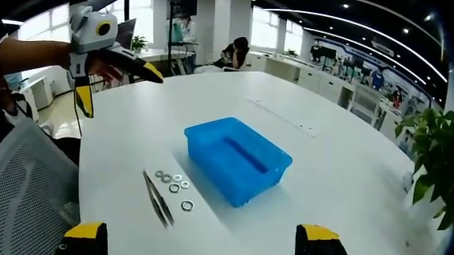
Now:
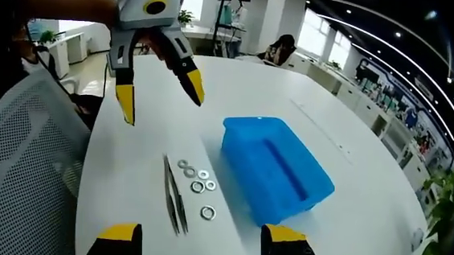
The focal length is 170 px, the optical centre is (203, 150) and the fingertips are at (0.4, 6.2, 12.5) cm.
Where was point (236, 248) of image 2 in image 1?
[217, 228]
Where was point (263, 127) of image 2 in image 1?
[220, 128]
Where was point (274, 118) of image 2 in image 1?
[229, 118]
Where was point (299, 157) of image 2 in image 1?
[255, 143]
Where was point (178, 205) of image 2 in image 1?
[162, 205]
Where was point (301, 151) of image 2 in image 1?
[256, 138]
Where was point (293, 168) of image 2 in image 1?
[253, 154]
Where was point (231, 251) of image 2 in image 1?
[214, 231]
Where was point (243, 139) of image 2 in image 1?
[204, 142]
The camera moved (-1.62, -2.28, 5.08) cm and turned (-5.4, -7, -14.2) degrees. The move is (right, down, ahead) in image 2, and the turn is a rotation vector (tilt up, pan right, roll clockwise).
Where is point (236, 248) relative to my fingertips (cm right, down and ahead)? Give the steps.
In image 1: (217, 228)
Lens distortion: too large to triangulate
Depth by eye ≈ 17.0 cm
Right of the camera ≈ 3.8 cm
Down from the camera ≈ 11.3 cm
From the fingertips = (right, down, depth) − fingertips = (3.8, 11.3, 17.0) − (0.4, 6.2, 12.5) = (3.4, 5.1, 4.5) cm
Would closing now pinch that exact spot? no
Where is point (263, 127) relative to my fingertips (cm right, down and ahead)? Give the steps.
In image 1: (220, 128)
Lens distortion: too large to triangulate
Depth by eye ≈ 29.1 cm
Right of the camera ≈ 10.7 cm
Down from the camera ≈ -4.1 cm
From the fingertips = (right, down, depth) − fingertips = (10.7, -4.1, 29.1) − (0.4, 6.2, 12.5) = (10.3, -10.3, 16.6) cm
Would closing now pinch that exact spot? no
